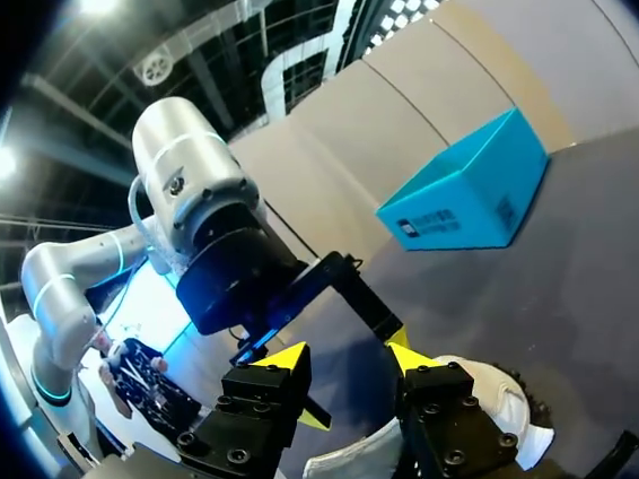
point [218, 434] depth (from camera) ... 5.1 centimeters
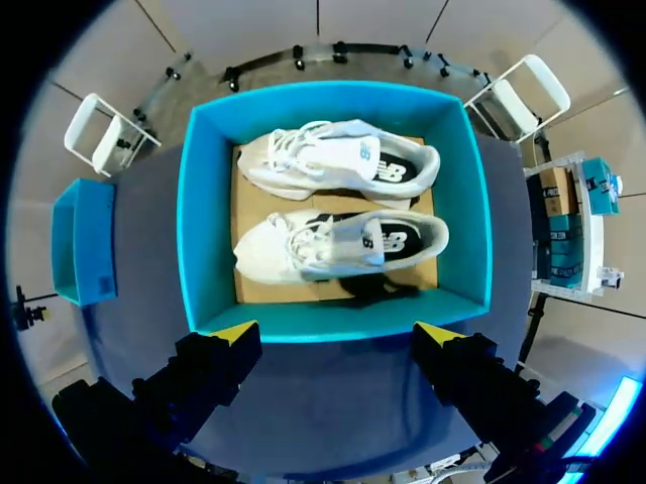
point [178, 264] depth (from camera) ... 33.0 centimeters
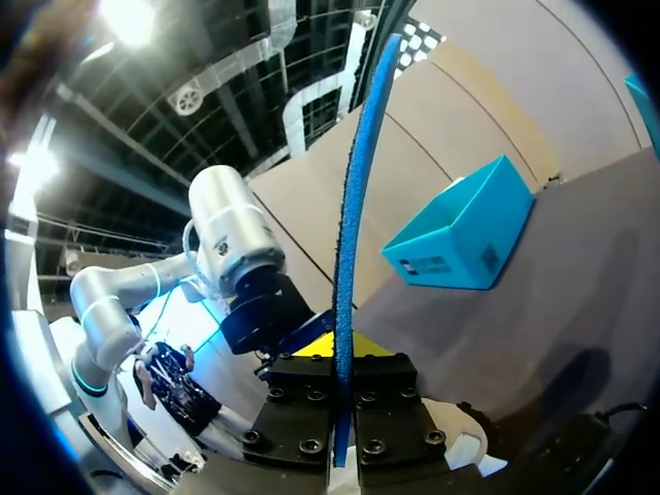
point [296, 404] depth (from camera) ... 6.2 centimeters
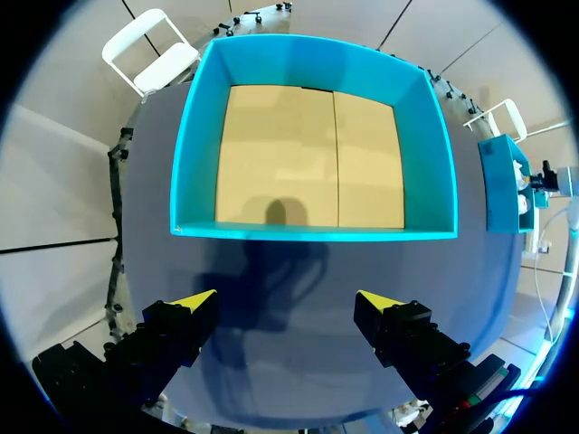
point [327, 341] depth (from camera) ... 32.8 centimeters
